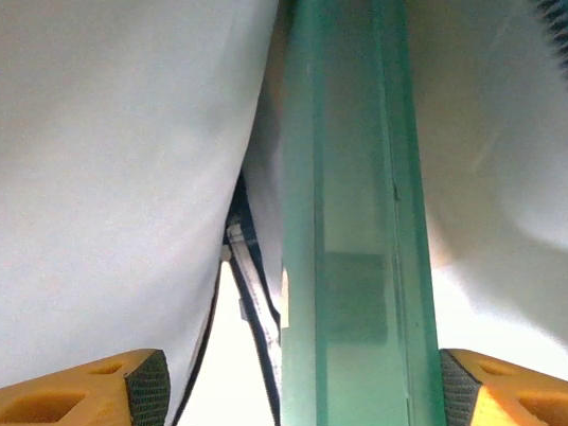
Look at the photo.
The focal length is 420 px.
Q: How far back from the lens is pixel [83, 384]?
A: 2.9in
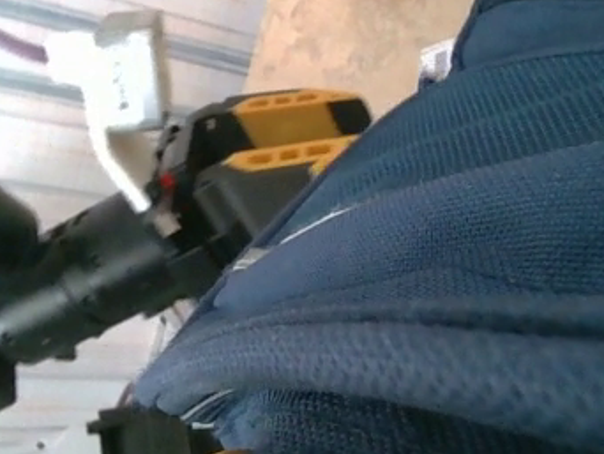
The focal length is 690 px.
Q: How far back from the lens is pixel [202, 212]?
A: 10.1in
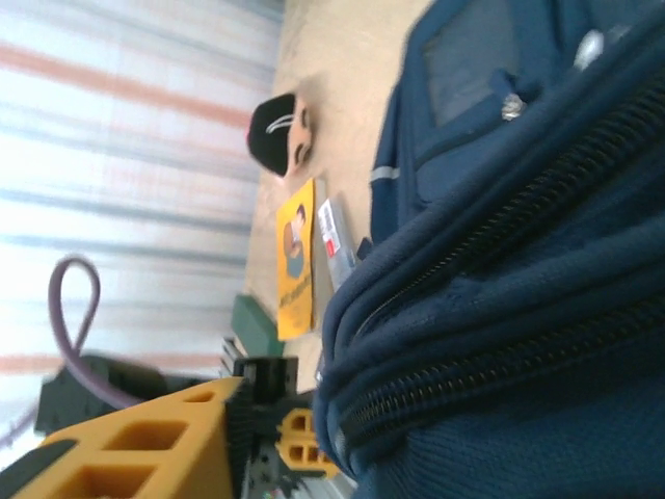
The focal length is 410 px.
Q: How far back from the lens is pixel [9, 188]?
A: 26.5in
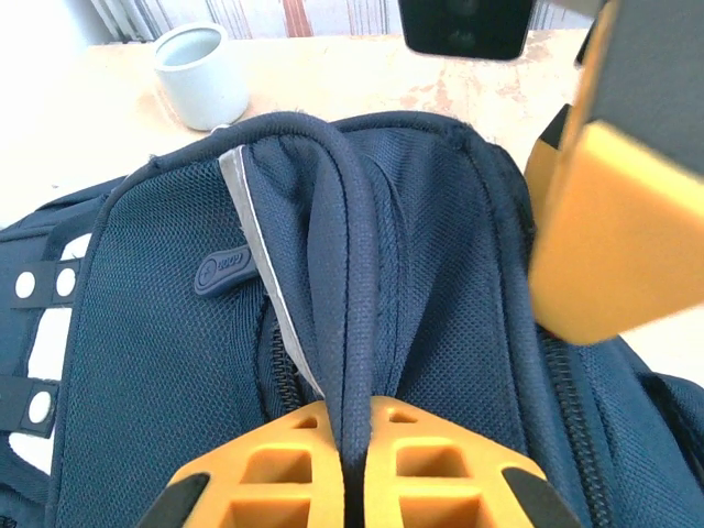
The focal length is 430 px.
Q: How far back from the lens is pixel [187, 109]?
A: 16.3in
